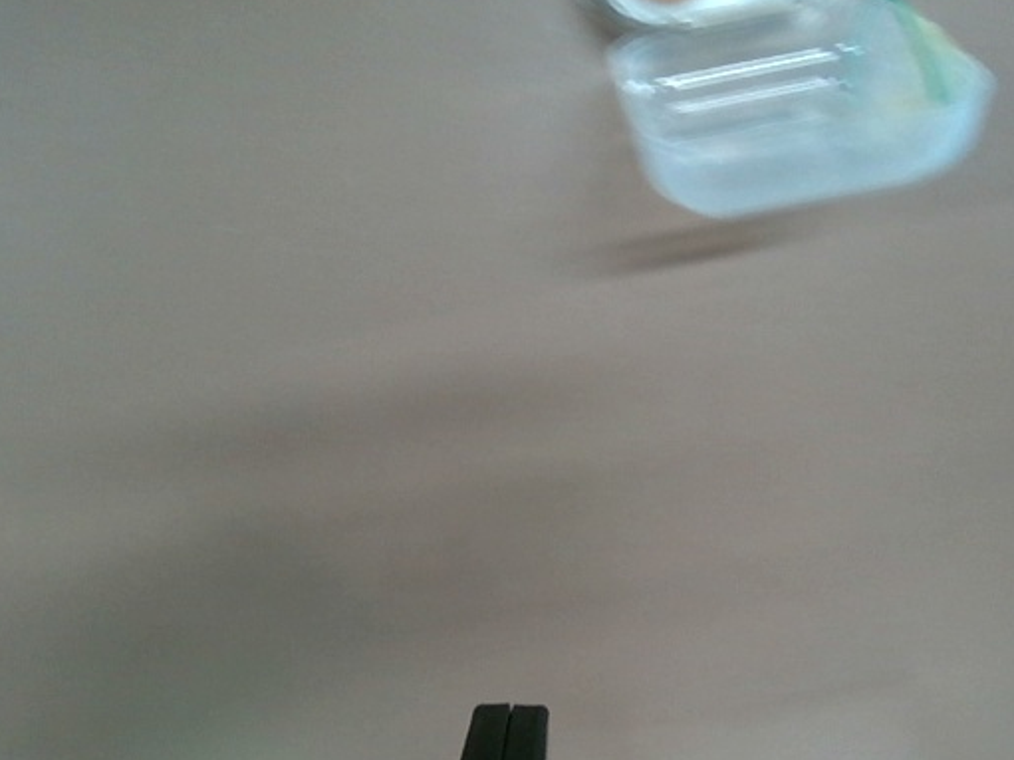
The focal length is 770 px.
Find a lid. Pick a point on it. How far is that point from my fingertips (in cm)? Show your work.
Where the fingertips would meet: at (511, 749), depth ≈ 16.4 cm
Lid: at (792, 104), depth ≈ 32.2 cm
Ahead = object depth - fingertip depth = 32.2 - 16.4 = 15.8 cm
Right of the fingertips ≈ 10.8 cm
Down from the fingertips ≈ -21.2 cm
Distance = √(ahead² + right² + down²) = √(15.8² + 10.8² + (-21.2)²) = 28.6 cm
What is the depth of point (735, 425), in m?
0.376
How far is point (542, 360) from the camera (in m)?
0.363
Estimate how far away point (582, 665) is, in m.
0.423
